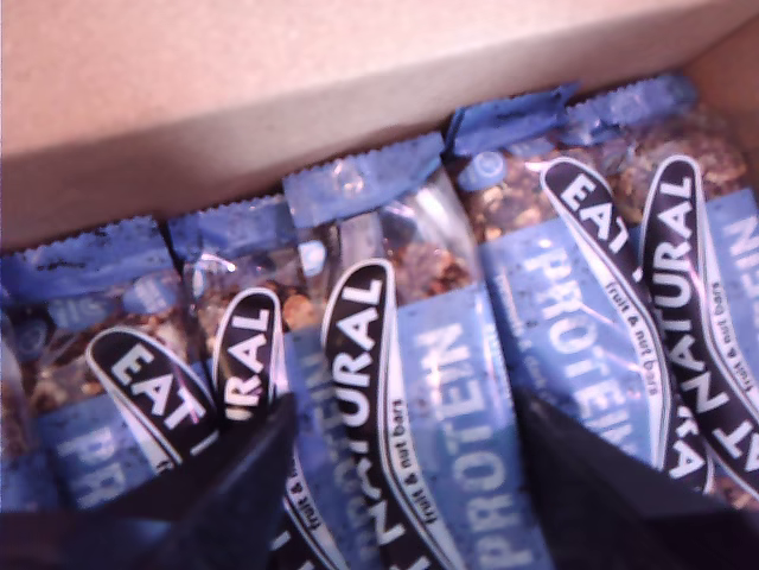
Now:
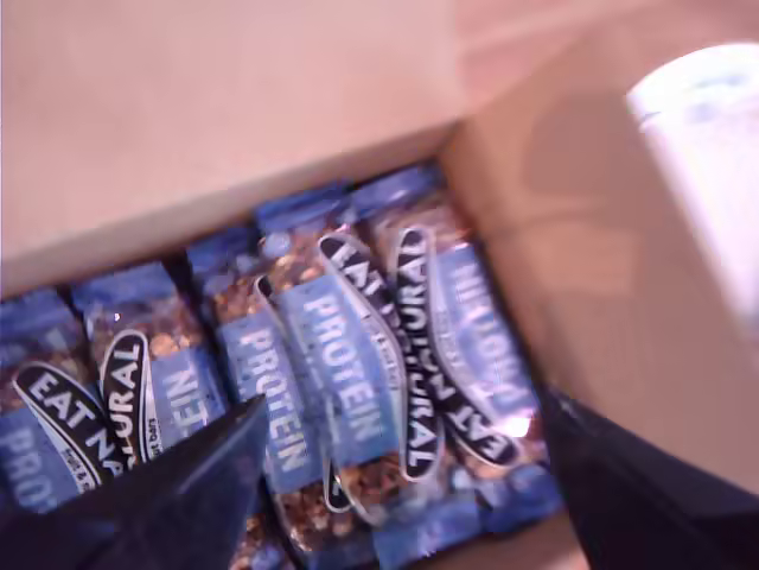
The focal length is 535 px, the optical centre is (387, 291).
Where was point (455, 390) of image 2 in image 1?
[729, 397]
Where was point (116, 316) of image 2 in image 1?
[230, 267]
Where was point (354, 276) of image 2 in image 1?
[594, 222]
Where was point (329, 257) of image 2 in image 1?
[557, 193]
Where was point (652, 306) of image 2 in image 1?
out of view
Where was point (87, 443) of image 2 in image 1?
[192, 452]
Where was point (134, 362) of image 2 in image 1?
[260, 335]
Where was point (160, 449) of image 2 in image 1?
[295, 463]
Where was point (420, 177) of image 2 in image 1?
[671, 92]
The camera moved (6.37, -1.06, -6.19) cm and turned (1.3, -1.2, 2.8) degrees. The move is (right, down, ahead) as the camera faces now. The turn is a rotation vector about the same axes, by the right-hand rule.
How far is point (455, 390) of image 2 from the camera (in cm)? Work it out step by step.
Same point in image 1: (729, 397)
Lens distortion: small
Without the rotation = (729, 397) rotated by (-1.3, 1.2, -2.8) degrees = (752, 394)
Shift in x = 752 - 455 = 297 px
Pixels from centre = 752 - 387 = 365 px
Depth = (focal length · move right - pixels from centre · move ahead) / shift = (535 · 6.37 - 365 · (-6.19)) / 297 = (3407.95 - (-2259.35)) / 297 = 5667.3 / 297 = 19.1 cm
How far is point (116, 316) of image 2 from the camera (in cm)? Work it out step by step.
Same point in image 1: (230, 267)
Lens distortion: small
Without the rotation = (230, 267) rotated by (-1.3, 1.2, -2.8) degrees = (242, 287)
Shift in x = 242 - 116 = 126 px
Pixels from centre = 242 - 387 = -145 px
Depth = (focal length · move right - pixels from centre · move ahead) / shift = (535 · 6.37 - (-145) · (-6.19)) / 126 = (3407.95 - 897.55) / 126 = 2510.4 / 126 = 19.9 cm
